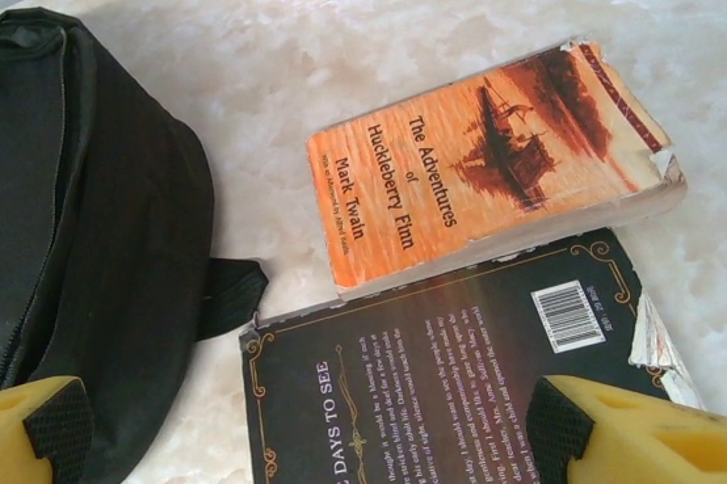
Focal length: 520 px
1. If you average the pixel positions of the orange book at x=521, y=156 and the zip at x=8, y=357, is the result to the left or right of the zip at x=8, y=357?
right
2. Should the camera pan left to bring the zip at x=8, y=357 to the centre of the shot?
yes
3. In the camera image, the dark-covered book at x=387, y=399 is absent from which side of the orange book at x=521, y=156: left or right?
right
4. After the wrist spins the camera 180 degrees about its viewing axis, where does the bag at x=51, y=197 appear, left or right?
right
